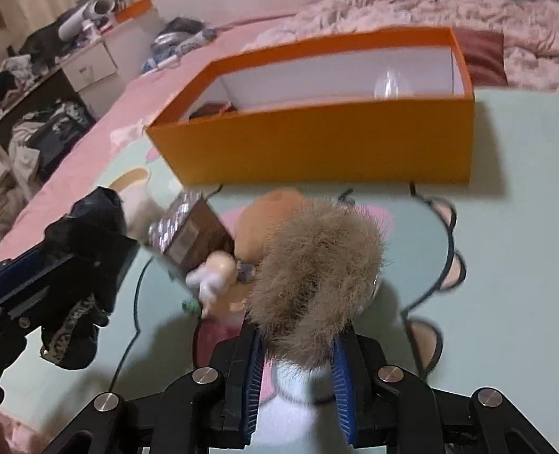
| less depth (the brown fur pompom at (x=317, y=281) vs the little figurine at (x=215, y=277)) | The brown fur pompom. |
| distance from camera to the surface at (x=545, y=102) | 8 in. |
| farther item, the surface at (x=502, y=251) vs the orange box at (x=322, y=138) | The orange box at (x=322, y=138). |
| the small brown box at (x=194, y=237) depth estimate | 7 in. |
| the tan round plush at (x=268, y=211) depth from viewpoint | 7 in. |
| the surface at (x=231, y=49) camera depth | 43 in. |
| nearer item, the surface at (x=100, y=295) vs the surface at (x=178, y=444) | The surface at (x=178, y=444). |
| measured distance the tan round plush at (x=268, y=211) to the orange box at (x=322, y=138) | 2 in. |
